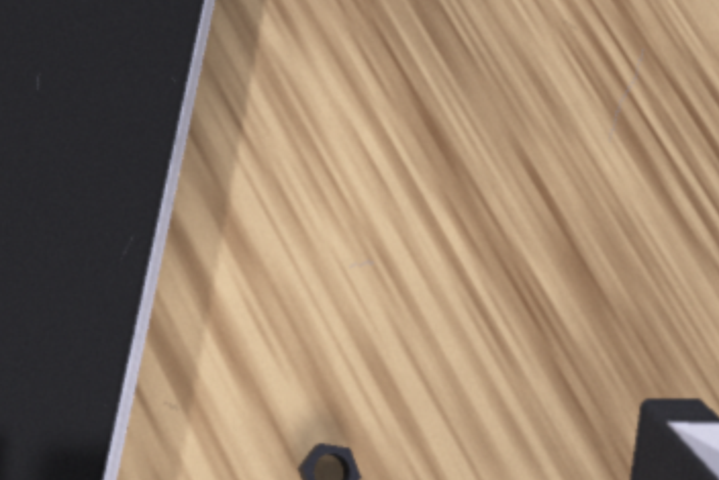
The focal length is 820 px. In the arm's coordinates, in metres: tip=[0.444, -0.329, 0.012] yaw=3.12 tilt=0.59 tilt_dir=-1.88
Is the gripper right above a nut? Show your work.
Nut: at (348, 472)
Spot straight below the gripper: (238, 460)
Error right in the image ≈ 0.020 m
Error up in the image ≈ -0.002 m
Image right, in the arm's axes = (cos(yaw), sin(yaw)) = (cos(3.12), sin(3.12)) = (-1.000, 0.022)
Image up, in the arm's axes = (-sin(yaw), cos(yaw)) = (-0.022, -1.000)
Move = error right × image right + error up × image up = 0.020 × (-1.000, 0.022) + (-0.002) × (-0.022, -1.000) = (-0.020, 0.002) m
Goal = tip + move = (0.444, -0.329) + (-0.020, 0.002) = (0.424, -0.327) m
Length of the move = √((-0.020)² + 0.002²) = 0.02010 m
Lined up (within 0.02 m)? 0.02010 ≥ 0.02, so no
